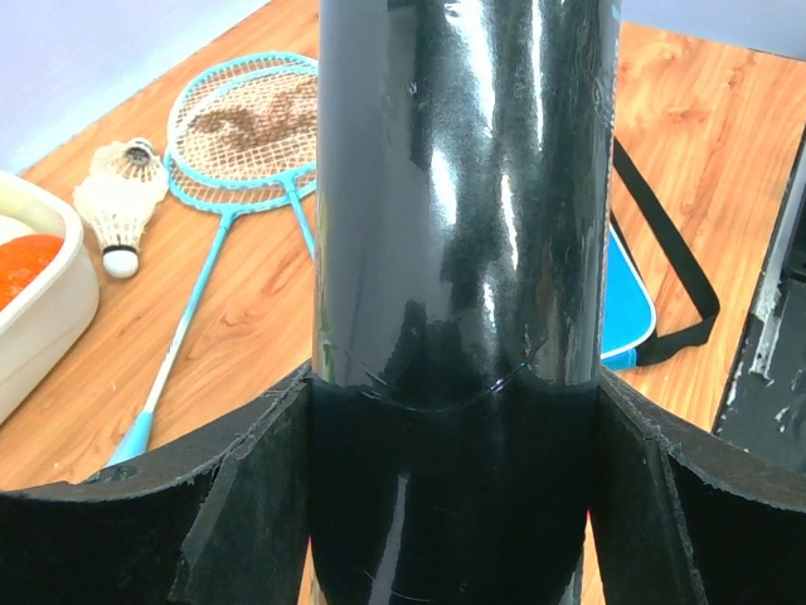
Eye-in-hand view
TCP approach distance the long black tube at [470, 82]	0.7 cm
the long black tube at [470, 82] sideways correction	right by 0.3 cm
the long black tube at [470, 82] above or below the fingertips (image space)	above
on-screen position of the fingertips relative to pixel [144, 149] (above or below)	below
